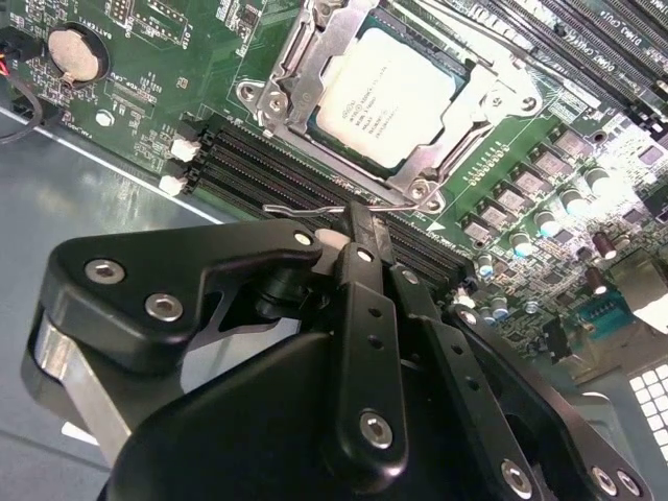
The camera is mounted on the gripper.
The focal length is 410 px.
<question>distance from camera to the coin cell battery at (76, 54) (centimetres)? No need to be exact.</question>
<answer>~16 centimetres.</answer>
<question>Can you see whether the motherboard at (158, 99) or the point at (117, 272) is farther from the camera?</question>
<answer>The motherboard at (158, 99).</answer>
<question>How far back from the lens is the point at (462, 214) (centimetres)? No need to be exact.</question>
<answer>~19 centimetres.</answer>
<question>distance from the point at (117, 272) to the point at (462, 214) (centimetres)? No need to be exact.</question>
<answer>~16 centimetres.</answer>
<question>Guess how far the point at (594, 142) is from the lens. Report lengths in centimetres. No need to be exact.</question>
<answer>~16 centimetres.</answer>
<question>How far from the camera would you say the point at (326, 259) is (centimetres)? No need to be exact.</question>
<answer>~12 centimetres.</answer>
